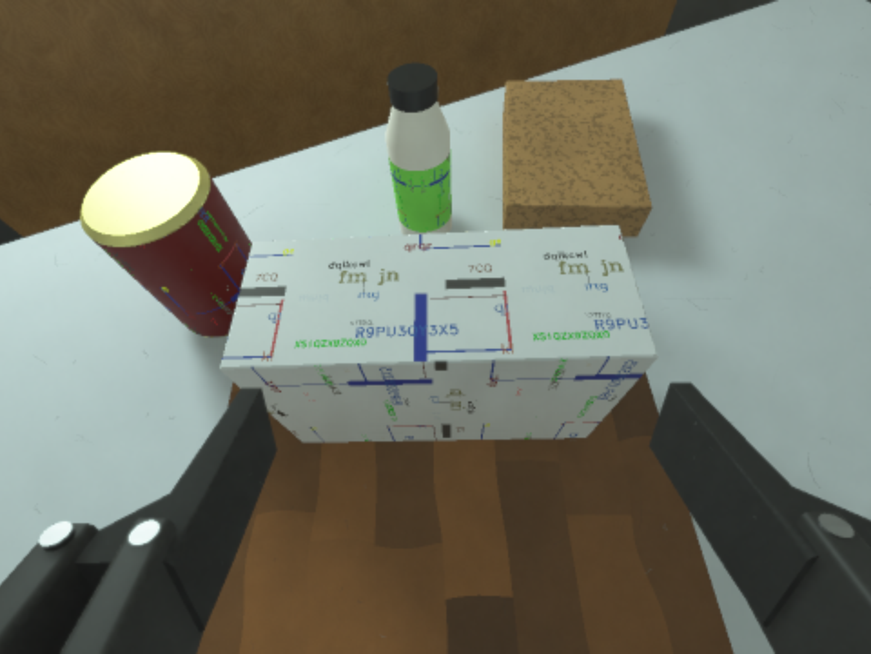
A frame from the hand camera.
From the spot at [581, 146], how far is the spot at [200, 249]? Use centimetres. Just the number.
30
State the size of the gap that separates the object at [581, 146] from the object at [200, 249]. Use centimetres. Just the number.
19
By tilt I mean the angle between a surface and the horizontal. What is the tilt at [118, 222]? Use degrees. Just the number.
0
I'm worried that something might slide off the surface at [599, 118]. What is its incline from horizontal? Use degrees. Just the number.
0
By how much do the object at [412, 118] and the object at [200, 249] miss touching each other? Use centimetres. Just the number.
11
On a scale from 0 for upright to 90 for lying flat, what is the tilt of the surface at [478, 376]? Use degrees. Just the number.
0
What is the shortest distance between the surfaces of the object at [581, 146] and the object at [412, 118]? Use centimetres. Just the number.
4
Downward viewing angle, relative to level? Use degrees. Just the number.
60
